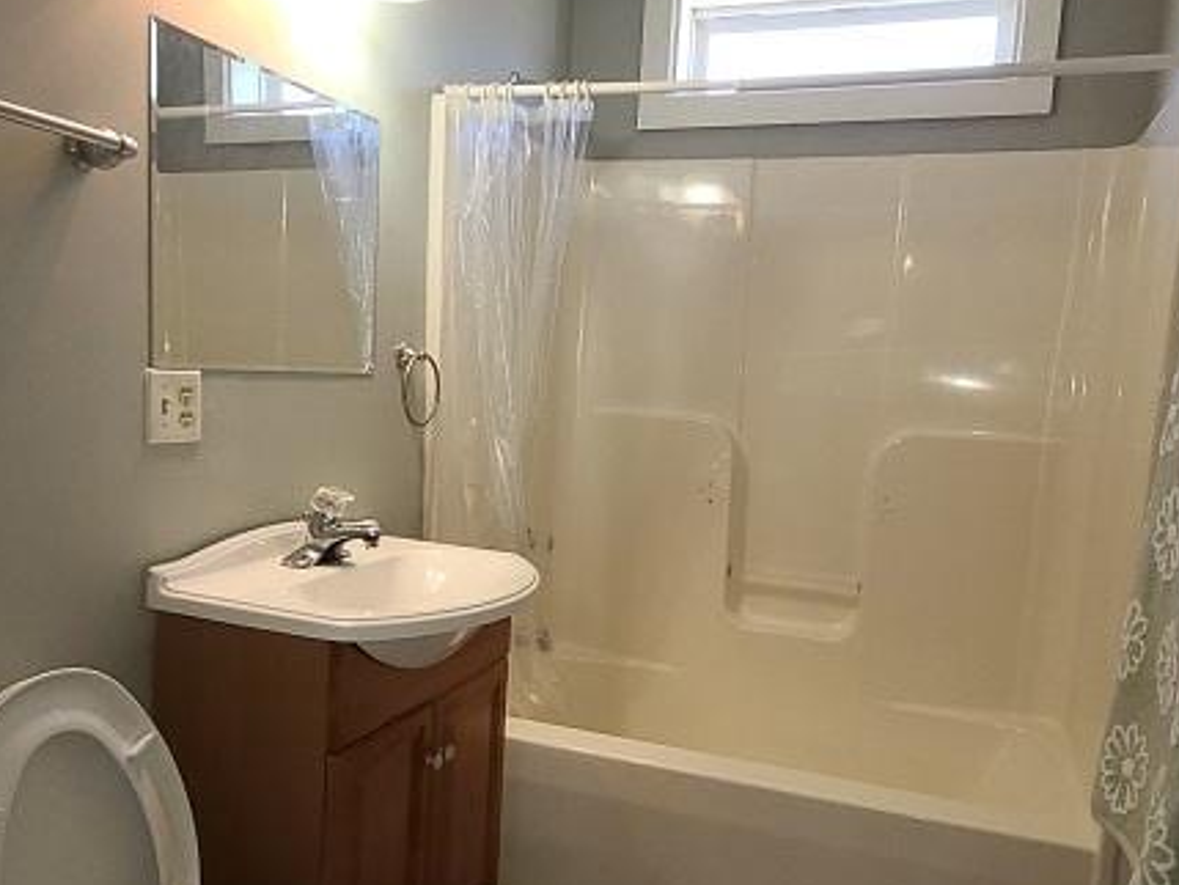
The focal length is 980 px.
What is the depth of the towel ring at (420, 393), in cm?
226.4
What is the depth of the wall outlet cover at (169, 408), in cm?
156.0
